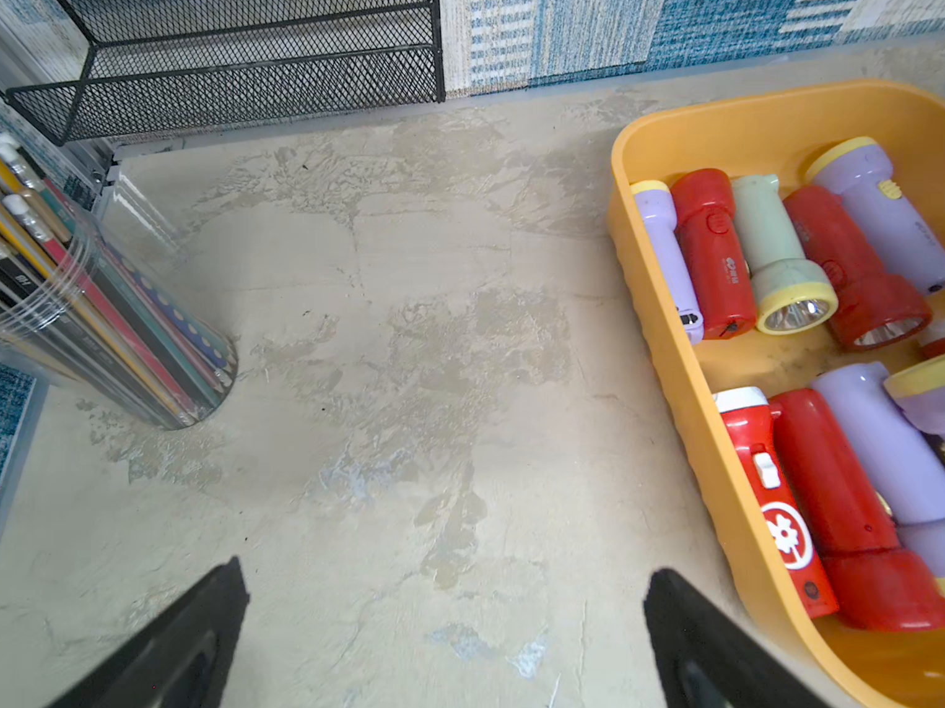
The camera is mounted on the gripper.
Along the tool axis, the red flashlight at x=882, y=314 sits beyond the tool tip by 0.187 meters.
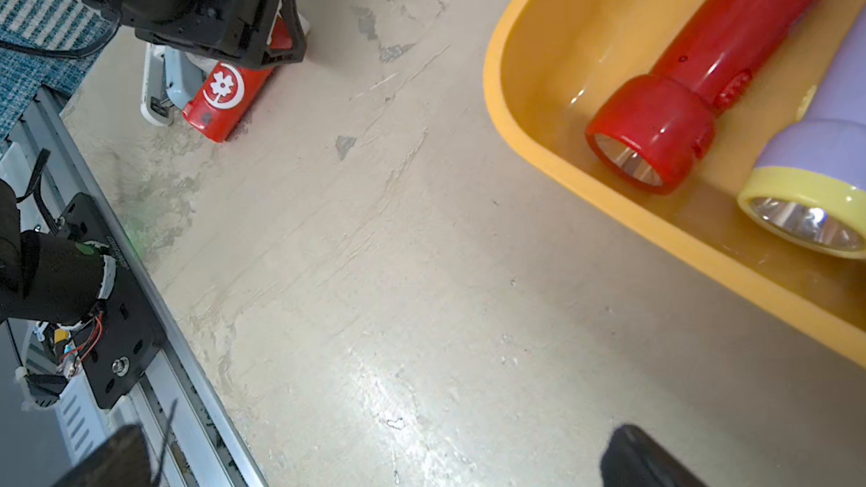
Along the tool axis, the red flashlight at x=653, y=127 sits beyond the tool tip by 0.133 meters.
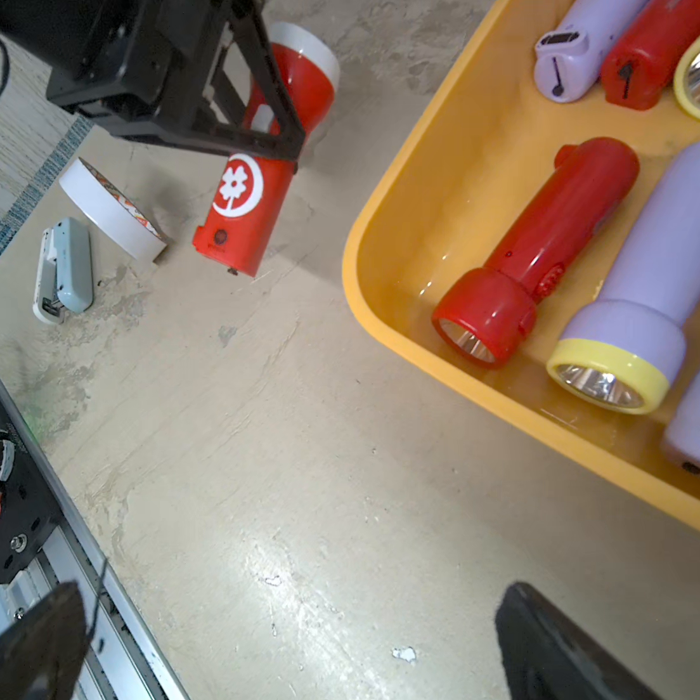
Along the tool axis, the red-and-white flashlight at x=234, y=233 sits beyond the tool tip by 0.181 meters.
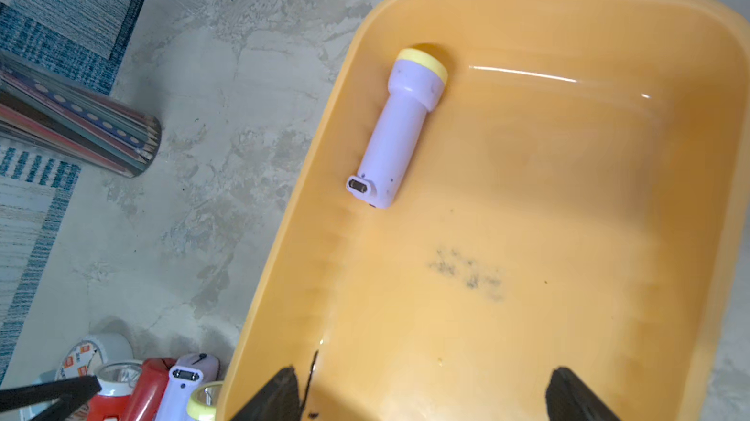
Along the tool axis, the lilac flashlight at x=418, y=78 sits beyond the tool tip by 0.211 meters.
